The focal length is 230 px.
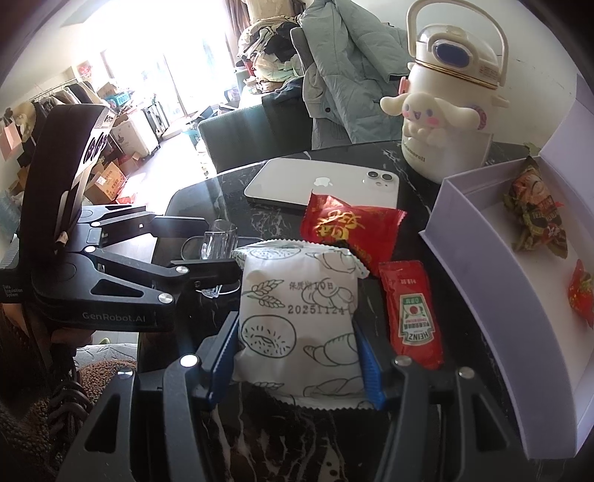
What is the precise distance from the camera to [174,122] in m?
2.90

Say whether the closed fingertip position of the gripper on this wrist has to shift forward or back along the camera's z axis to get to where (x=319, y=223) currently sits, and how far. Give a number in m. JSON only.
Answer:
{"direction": "forward", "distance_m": 0.035}

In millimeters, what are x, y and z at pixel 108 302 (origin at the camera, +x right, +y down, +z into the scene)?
(-83, 21, 76)

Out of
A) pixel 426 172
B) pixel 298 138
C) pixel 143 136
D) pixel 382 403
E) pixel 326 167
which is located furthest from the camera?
pixel 143 136

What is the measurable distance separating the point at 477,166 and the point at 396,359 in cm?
20.1

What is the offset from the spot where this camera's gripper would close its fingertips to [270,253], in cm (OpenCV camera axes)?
(-1.5, -3.8, -0.6)

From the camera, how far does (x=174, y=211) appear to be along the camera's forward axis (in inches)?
9.59

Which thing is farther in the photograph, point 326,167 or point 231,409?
point 326,167

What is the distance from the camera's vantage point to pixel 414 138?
0.16m

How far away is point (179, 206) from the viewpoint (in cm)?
24.6

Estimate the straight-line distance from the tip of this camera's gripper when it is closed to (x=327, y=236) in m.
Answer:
0.06

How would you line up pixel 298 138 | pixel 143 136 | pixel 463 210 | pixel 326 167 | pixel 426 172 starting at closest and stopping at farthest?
pixel 463 210
pixel 426 172
pixel 326 167
pixel 298 138
pixel 143 136

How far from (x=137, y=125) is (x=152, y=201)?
4.582ft

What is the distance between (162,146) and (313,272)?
3378mm

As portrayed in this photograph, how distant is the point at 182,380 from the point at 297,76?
203.7 cm

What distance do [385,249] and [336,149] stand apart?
0.17 meters

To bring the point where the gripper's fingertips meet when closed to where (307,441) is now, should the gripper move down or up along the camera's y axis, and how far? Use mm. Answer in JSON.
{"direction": "down", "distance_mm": 71}

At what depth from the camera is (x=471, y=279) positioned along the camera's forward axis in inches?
4.71

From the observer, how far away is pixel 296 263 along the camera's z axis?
11.4 centimetres

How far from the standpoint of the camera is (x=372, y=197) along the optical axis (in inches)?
7.43

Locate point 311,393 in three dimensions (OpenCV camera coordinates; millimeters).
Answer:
(7, 59, 86)

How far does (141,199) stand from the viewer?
1735 mm

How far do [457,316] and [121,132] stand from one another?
3.27 m

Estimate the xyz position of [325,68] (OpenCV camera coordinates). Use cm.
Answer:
(8.9, -55.1, 49.2)

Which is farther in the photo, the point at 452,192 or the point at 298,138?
the point at 298,138

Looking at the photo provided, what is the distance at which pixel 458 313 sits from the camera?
12.6 cm

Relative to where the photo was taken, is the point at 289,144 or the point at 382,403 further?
the point at 289,144
